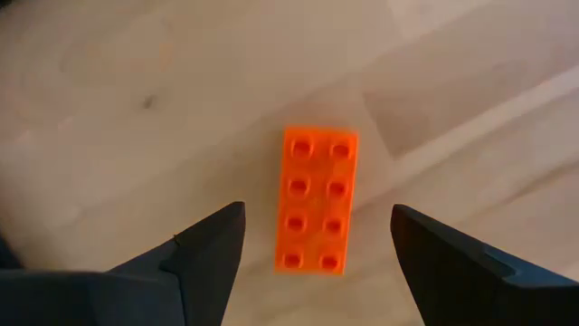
How far must I push the gripper forward so the fingertips line up with the red-orange oblong block seen at (316,199)? Reply in plain English.
Answer:
Along where the gripper points, the separation between its tips and the red-orange oblong block seen at (316,199) is 23 mm.
